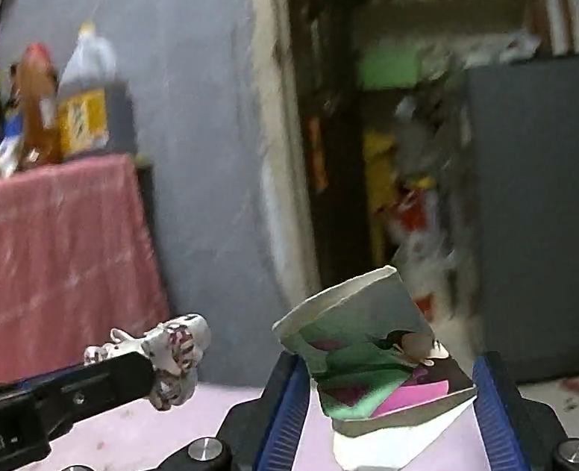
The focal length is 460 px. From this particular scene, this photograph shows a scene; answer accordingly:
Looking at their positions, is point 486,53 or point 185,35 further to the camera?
point 486,53

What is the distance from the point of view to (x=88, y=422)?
387 millimetres

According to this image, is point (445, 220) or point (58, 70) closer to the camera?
point (58, 70)

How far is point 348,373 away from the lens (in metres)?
0.130

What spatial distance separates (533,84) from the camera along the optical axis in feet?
2.910

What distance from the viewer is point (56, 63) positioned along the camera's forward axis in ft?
2.601

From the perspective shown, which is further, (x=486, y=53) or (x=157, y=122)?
(x=486, y=53)

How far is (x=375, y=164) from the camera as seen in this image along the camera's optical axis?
158.9cm

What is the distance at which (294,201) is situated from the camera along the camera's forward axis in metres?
0.754

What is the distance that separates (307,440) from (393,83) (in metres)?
1.574

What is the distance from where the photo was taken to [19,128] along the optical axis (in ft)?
2.256

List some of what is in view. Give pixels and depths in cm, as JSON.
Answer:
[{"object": "pink cloth-covered table", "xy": [14, 256], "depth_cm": 47.1}, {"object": "grey cabinet", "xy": [562, 196], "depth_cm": 92.7}]

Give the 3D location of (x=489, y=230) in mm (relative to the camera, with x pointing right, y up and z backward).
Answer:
(458, 13, -987)

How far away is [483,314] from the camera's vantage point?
104.5cm

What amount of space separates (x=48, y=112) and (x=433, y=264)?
132.7 cm

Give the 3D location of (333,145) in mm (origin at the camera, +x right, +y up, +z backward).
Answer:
(141, 300, -1514)

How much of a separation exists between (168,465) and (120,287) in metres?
0.630

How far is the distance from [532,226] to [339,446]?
1.008m
